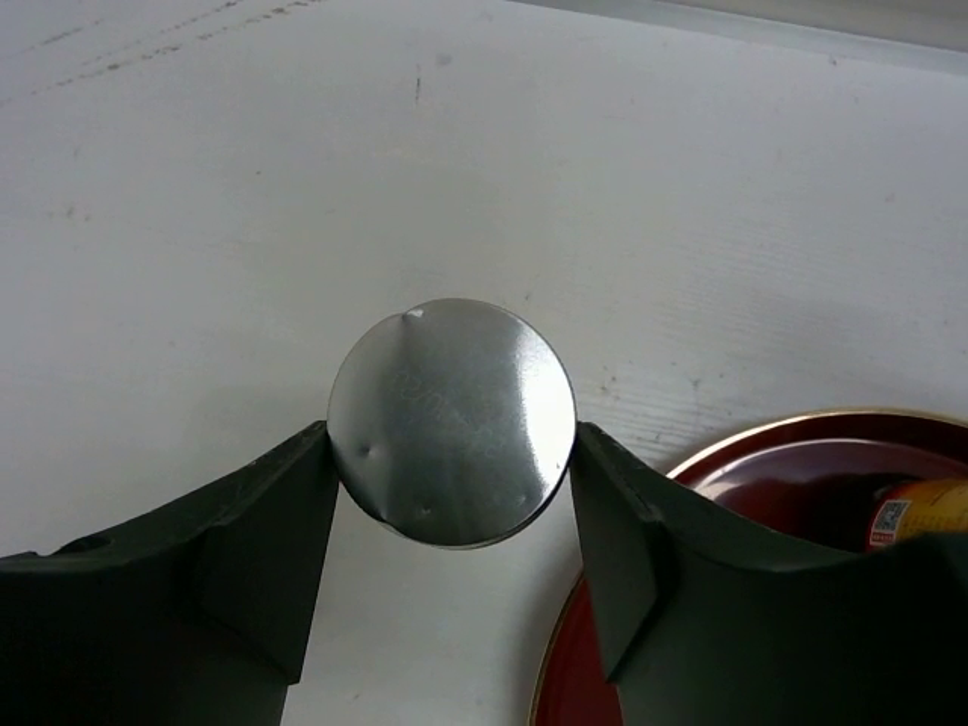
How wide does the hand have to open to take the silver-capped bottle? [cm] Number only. 5.6
